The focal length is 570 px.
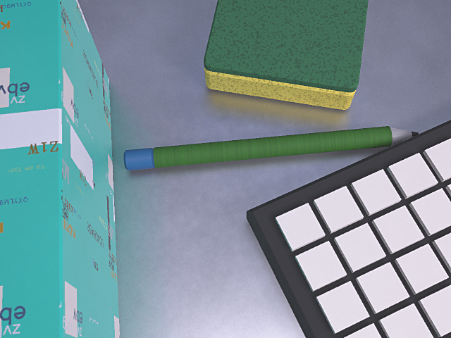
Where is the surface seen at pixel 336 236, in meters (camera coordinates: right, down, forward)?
(0.048, 0.030, 0.251)

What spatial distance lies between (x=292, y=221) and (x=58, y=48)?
4.73 inches

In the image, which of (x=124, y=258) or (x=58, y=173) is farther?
(x=124, y=258)

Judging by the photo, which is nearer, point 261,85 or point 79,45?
point 79,45

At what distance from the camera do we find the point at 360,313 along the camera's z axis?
236 mm

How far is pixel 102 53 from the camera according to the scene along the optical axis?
1.001ft

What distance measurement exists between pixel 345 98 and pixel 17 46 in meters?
0.152

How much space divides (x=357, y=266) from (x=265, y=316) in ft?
0.151

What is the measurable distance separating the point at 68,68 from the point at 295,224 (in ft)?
0.376

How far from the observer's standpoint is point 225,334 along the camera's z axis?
25.0 cm

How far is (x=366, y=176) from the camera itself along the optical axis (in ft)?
0.857

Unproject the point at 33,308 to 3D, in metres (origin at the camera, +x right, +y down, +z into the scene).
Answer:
(-0.056, 0.041, 0.166)

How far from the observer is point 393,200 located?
0.832 ft

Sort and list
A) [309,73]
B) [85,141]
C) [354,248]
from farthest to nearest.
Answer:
1. [309,73]
2. [354,248]
3. [85,141]

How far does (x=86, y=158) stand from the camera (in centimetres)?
22.2

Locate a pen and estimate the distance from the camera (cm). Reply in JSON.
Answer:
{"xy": [263, 147], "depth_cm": 27.2}

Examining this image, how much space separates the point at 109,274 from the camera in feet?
0.794

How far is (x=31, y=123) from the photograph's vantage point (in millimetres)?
189
